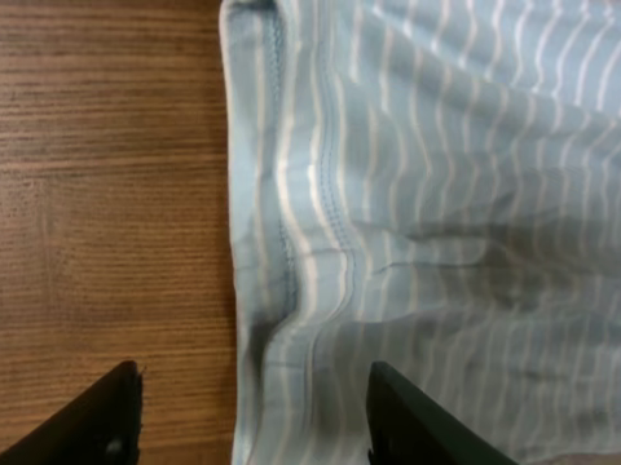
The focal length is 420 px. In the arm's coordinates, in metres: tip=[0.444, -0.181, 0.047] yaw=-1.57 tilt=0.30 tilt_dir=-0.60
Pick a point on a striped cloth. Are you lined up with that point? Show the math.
Striped cloth: pixel (452, 129)
Where the gripper would land: (229, 296)
Offset right in the image: about 0.080 m
Offset up in the image: about 0.059 m
Image right, in the arm's axes = (cos(yaw), sin(yaw)) = (cos(-1.57), sin(-1.57)) = (0.001, -1.000)
Image up, in the arm's axes = (-sin(yaw), cos(yaw)) = (1.000, 0.001)
Move = offset right * image right + offset up * image up = 0.080 * (0.001, -1.000) + 0.059 * (1.000, 0.001) = (0.059, -0.080) m
Target = tip + move = (0.444, -0.181) + (0.059, -0.080) = (0.503, -0.261) m
Length of the move = sqrt(0.059^2 + (-0.080)^2) = 0.099 m
Lined up (within 0.02 m)? 0.099 >= 0.02, so no
